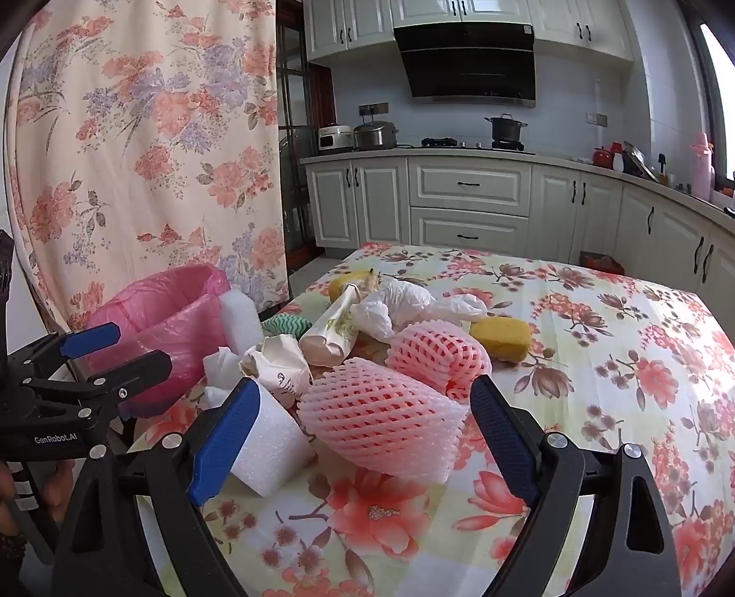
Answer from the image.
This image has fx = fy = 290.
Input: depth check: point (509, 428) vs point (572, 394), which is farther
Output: point (572, 394)
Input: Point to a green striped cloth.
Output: (283, 325)
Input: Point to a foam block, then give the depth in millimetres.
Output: (269, 446), 175 mm
